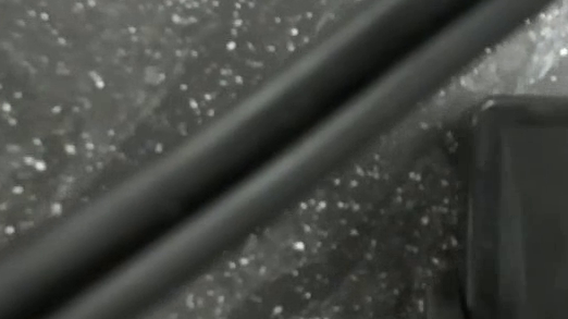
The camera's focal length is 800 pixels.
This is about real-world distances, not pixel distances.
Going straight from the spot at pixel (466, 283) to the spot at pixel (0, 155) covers 101 millimetres.
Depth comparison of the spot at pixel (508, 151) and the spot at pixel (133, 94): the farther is the spot at pixel (133, 94).
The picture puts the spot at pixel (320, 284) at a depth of 179 millimetres.
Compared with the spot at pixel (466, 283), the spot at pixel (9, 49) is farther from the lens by 33 millimetres.
